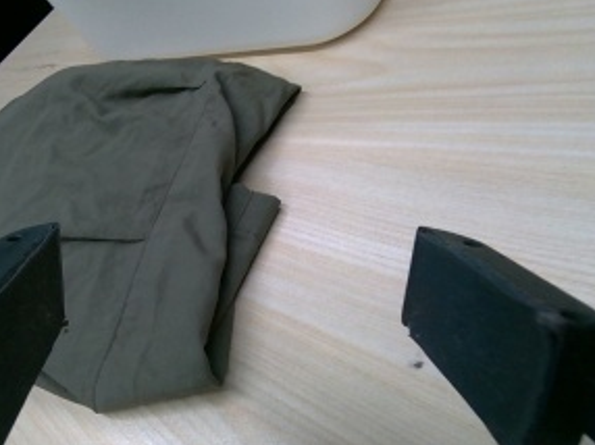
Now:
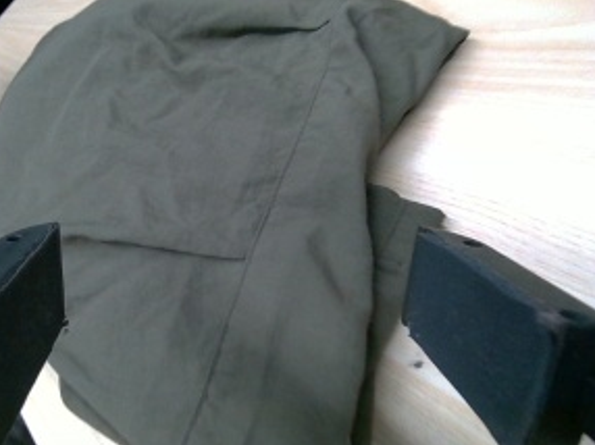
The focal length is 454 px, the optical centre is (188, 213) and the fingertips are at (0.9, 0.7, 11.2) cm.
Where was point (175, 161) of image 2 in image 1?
[98, 180]
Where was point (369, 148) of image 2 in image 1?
[225, 158]
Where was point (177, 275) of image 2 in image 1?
[97, 256]
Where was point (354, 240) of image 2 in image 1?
[214, 216]
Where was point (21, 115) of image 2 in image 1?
out of view
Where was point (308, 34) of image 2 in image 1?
[194, 91]
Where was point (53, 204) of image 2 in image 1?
[5, 223]
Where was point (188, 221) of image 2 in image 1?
[105, 219]
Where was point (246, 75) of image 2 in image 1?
[149, 120]
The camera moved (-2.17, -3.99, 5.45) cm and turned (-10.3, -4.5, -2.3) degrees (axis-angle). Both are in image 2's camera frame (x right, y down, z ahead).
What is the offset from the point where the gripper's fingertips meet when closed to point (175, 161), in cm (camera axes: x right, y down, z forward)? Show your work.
In image 1: (98, 180)
Lens distortion: small
Corrected for the turn = (98, 180) rotated by (10.3, 4.5, 2.3) degrees = (136, 94)
Disparity in y = 94 − 161 = -67 px
Pixels from centre = 94 − 213 = -119 px
Depth = (focal length × move down − pixels from centre × move ahead) / disparity = (454 × (-3.99) − (-119) × 5.45) / (-67) = (-1811.46 − (-648.55)) / (-67) = -1162.91 / (-67) = 17.4 cm
Right of the camera = (x − centre x) × depth / focal length = (175 − 188) × 17.4 / 454 = -0.5 cm
Down from the camera = (y − centre y) × depth / focal length = (161 − 213) × 17.4 / 454 = -2.0 cm
Offset = (right, down, depth) − fingertips = (-0.5, -2.0, 17.4) − (0.9, 0.7, 11.2) = (-1.4, -2.7, 6.2) cm
Is that point where the fingertips would close? no
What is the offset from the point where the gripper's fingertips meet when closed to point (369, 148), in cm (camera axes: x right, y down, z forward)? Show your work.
In image 1: (225, 158)
Lens distortion: small
Corrected for the turn = (225, 158) rotated by (10.3, 4.5, 2.3) degrees = (267, 74)
Disparity in x = 267 − 369 = -102 px
Pixels from centre = 267 − 188 = 79 px
Depth = (focal length × move right − pixels from centre × move ahead) / disparity = (454 × (-2.17) − 79 × 5.45) / (-102) = (-985.18 − 430.55) / (-102) = -1415.73 / (-102) = 13.9 cm
Right of the camera = (x − centre x) × depth / focal length = (369 − 188) × 13.9 / 454 = 5.5 cm
Down from the camera = (y − centre y) × depth / focal length = (148 − 213) × 13.9 / 454 = -2.0 cm
Offset = (right, down, depth) − fingertips = (5.5, -2.0, 13.9) − (0.9, 0.7, 11.2) = (4.6, -2.7, 2.7) cm
Is that point where the fingertips would close? no
